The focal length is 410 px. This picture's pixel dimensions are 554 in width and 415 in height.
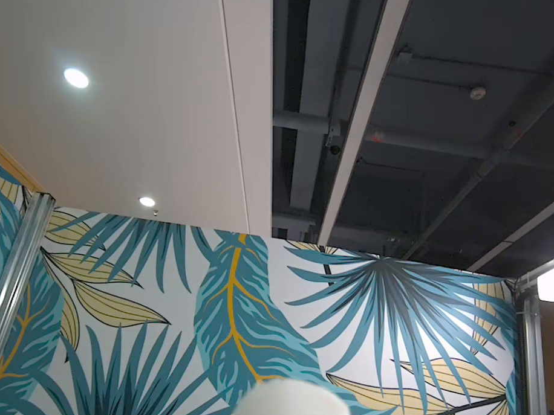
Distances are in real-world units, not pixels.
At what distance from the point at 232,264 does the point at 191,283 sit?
0.09 m

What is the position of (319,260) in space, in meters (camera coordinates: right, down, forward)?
(0.090, 0.107, 0.844)

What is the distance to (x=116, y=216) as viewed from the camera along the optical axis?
878mm

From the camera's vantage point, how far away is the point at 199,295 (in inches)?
31.74

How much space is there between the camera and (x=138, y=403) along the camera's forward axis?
28.42 inches

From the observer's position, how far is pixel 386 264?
848 millimetres

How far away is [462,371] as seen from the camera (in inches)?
30.11

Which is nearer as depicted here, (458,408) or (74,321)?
(458,408)

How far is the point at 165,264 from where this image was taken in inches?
32.77

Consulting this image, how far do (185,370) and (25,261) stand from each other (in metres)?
0.39

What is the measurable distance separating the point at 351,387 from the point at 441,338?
20.9cm

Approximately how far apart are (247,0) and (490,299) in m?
1.51

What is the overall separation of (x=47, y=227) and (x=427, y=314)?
0.81 m

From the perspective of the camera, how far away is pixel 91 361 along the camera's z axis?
29.66 inches

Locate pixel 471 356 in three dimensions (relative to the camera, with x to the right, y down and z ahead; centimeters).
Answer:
(38.9, 28.1, 77.9)

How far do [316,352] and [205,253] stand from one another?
0.965 ft

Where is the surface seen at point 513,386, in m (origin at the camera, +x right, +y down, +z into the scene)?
(0.465, 0.332, 0.758)

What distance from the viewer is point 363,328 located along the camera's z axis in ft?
2.59

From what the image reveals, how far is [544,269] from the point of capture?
73.4 centimetres
